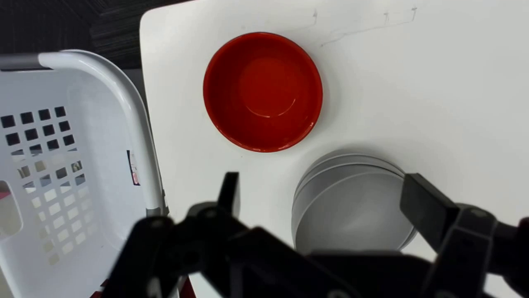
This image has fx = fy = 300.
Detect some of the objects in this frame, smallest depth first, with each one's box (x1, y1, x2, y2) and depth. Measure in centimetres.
- red bowl: [203, 32, 322, 152]; 45.8 cm
- gray bowl: [292, 154, 415, 254]; 48.5 cm
- white plastic laundry basket: [0, 50, 164, 298]; 91.2 cm

